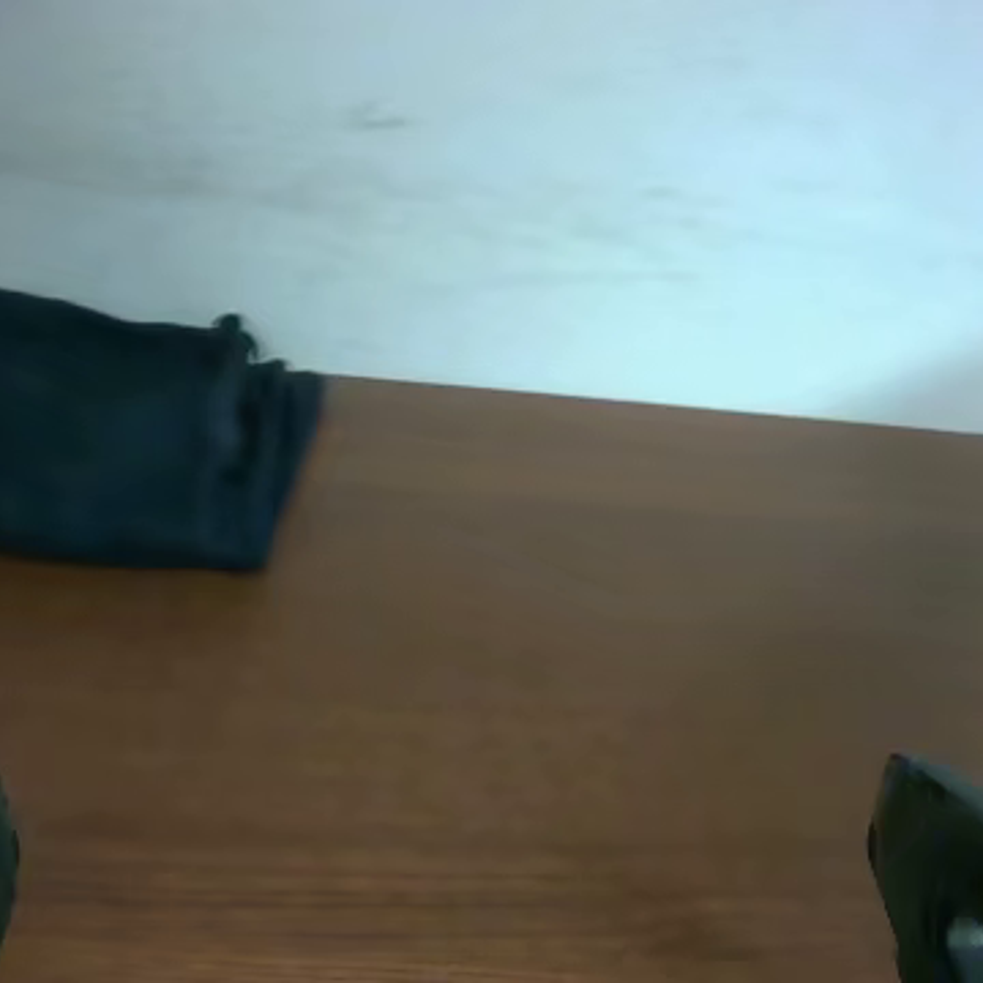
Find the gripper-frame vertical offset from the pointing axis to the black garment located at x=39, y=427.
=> Down by 9.1 cm.
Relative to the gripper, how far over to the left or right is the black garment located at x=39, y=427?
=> Left by 20.5 cm.
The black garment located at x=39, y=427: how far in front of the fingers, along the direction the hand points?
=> 33.7 cm.
